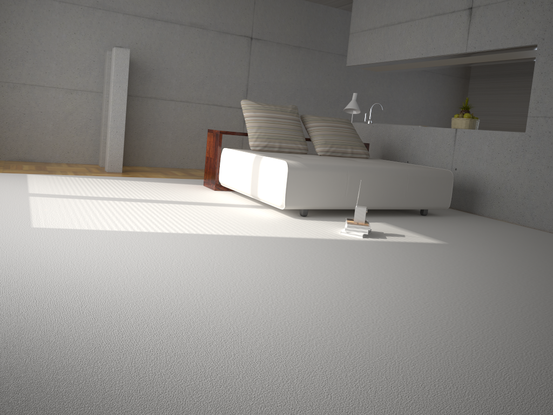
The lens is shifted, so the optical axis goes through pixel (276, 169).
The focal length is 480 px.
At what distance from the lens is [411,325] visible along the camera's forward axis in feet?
6.90

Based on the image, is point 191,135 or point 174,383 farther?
point 191,135

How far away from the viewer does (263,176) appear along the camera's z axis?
462cm

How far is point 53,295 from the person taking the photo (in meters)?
2.06

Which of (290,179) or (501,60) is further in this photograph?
(501,60)

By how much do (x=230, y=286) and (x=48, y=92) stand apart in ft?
18.6

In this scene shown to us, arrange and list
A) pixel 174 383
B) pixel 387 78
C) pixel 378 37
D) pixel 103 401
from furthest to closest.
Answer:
pixel 387 78
pixel 378 37
pixel 174 383
pixel 103 401

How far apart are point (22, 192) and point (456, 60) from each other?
554cm

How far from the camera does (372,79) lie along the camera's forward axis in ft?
31.4

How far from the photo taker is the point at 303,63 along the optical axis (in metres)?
8.78

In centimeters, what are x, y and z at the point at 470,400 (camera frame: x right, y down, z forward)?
(62, 74, 153)

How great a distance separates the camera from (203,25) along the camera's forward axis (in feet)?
25.6

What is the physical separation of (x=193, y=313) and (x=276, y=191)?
2421mm

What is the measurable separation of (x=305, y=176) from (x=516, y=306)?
2209 millimetres

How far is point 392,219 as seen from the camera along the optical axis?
4.85 metres

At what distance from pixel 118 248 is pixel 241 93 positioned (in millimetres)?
5691

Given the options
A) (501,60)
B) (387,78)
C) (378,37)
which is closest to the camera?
(501,60)

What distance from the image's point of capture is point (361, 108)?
31.2 feet

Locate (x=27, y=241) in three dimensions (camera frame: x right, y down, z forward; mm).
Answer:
(-1481, 431, 2838)

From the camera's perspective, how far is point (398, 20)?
7056mm

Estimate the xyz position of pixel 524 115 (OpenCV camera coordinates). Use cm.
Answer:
(501, -108, 966)

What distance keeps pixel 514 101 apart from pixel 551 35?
207 inches

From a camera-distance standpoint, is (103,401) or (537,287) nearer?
(103,401)
